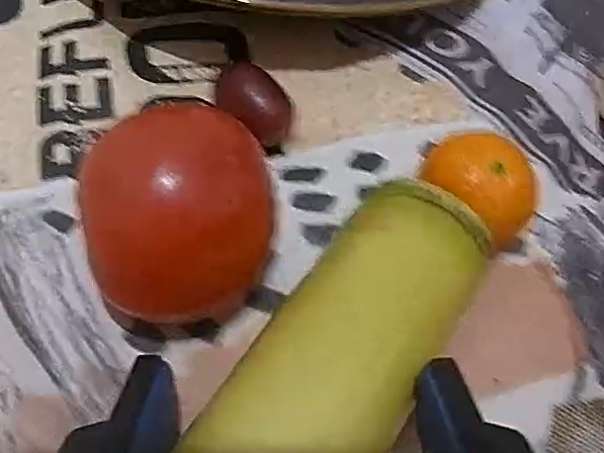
| the tomato @ (177, 205) - width | 41 mm |
| the smaller orange @ (481, 169) distance from the tomato @ (177, 205) | 78 mm |
| further back: the smaller orange @ (481, 169) or the tomato @ (177, 205) | the smaller orange |
